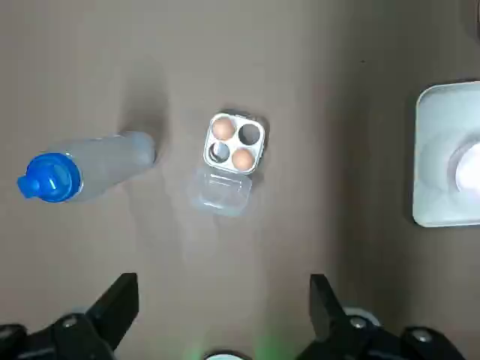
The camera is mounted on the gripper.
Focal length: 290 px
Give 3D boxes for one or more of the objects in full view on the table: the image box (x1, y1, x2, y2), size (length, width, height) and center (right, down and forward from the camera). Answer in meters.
- small egg carton: [203, 112, 266, 175]; [0.109, 0.109, 0.029]; [-0.010, -0.071, 0.560] m

